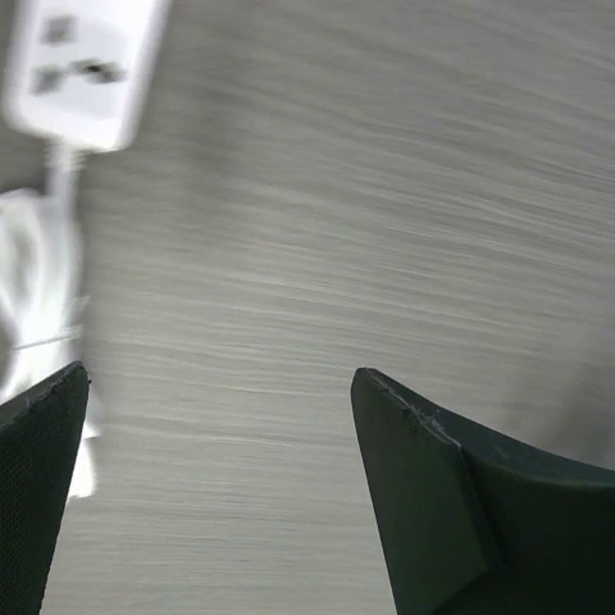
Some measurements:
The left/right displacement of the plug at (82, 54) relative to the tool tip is 2 inches left.
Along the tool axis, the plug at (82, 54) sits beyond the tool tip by 5 inches.
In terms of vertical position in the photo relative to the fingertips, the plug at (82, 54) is further up.
